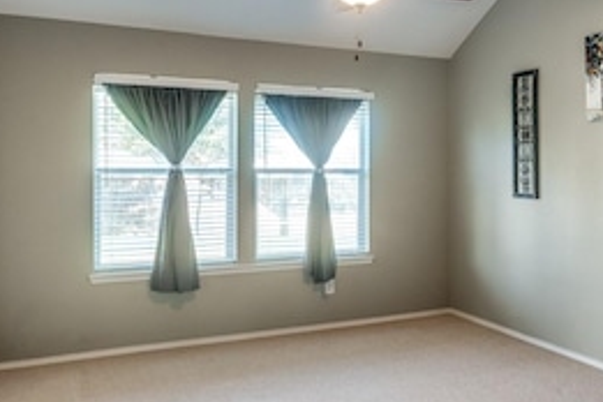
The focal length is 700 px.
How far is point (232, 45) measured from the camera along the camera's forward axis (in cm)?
585

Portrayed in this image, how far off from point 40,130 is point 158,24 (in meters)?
1.15

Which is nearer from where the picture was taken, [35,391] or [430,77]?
[35,391]

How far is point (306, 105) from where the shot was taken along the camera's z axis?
601 centimetres

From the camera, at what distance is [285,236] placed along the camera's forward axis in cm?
608

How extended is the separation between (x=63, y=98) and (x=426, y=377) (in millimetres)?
3293

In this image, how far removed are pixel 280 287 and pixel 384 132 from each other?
1660mm

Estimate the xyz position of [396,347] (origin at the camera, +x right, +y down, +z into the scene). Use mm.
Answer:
(761, 1143, 5394)

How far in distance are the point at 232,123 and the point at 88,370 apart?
83.9 inches

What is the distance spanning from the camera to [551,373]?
450 centimetres

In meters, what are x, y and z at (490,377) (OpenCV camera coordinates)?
(1.27, 1.18, 4.51)

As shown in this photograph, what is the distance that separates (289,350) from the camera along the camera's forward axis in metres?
5.49

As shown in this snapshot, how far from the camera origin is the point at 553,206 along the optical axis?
4964mm

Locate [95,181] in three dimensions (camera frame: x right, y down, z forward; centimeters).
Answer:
(-148, -15, 558)

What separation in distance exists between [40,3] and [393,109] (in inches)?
114

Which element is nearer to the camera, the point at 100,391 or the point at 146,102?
the point at 100,391

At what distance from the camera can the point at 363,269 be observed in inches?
247

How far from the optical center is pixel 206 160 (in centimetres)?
582

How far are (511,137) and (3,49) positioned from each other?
3788 mm

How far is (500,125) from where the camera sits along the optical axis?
561 cm

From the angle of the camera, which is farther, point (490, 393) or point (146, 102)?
point (146, 102)

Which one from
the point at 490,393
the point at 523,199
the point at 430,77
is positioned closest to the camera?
the point at 490,393

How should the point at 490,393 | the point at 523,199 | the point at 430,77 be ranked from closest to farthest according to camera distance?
the point at 490,393
the point at 523,199
the point at 430,77
